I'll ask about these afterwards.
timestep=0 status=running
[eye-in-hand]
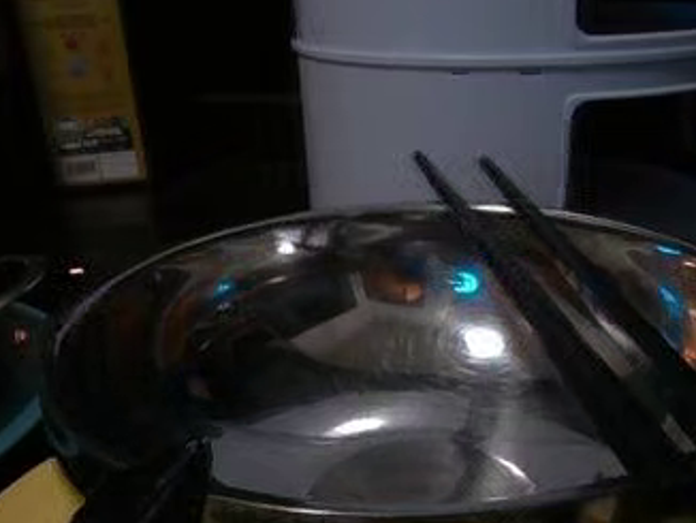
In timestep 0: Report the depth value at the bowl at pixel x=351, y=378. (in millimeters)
about 244 millimetres
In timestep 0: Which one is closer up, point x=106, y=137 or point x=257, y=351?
point x=257, y=351
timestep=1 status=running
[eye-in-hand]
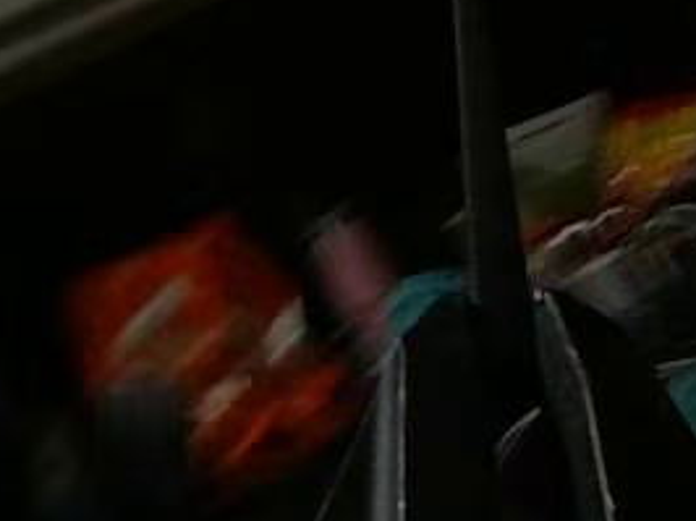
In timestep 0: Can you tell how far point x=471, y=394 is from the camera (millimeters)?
about 239 millimetres
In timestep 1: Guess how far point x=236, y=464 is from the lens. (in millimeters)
about 905 millimetres
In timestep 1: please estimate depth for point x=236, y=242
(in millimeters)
about 1106 millimetres
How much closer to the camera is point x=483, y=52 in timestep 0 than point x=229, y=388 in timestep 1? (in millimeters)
615 millimetres
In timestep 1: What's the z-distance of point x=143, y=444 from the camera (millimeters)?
about 939 millimetres
